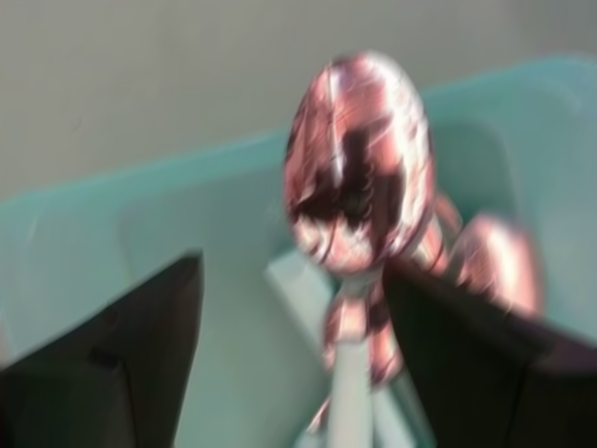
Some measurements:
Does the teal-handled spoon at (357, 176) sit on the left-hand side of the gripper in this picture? No
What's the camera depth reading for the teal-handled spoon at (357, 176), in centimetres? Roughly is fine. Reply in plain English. The estimated depth of the teal-handled spoon at (357, 176) from the camera is 11 cm.
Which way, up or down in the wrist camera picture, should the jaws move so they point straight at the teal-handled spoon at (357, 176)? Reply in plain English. In the gripper's camera frame, the direction toward the teal-handled spoon at (357, 176) is up.
